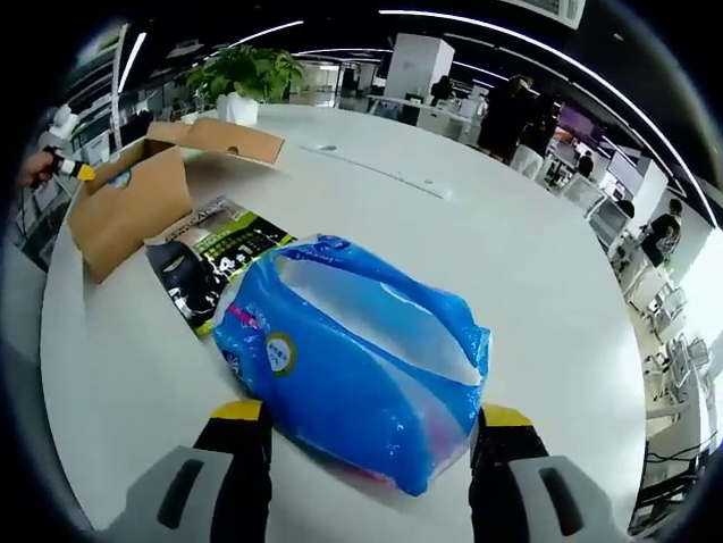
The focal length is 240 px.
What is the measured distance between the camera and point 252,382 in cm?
9.7

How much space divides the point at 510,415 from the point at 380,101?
422.2 cm

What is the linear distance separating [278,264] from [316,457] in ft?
0.33

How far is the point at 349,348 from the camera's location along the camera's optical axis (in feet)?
0.28

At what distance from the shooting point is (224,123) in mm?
202

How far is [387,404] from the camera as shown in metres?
0.07

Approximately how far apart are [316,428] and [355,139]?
0.58 m

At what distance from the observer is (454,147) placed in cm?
69.0

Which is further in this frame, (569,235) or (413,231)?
(569,235)

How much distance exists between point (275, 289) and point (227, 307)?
0.03 m

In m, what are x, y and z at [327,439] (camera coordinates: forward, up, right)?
(0.078, -0.066, -0.014)

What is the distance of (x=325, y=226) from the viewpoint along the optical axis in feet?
0.78

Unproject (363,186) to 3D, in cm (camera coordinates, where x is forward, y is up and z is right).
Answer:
(31.7, 11.7, 0.2)

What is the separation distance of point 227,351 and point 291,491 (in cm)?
8.1

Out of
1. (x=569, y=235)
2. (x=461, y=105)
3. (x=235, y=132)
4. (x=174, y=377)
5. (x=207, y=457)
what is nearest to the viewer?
(x=207, y=457)

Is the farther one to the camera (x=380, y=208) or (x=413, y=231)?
(x=380, y=208)

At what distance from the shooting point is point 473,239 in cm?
26.6

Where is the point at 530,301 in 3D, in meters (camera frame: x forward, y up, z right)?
(0.205, -0.028, 0.177)

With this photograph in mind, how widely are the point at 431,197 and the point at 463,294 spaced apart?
7.31 inches

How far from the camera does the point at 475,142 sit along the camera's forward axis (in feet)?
7.88

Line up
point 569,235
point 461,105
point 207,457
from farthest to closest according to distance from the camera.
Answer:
1. point 461,105
2. point 569,235
3. point 207,457

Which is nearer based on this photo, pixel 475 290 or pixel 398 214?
pixel 475 290

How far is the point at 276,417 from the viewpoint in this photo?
0.304ft
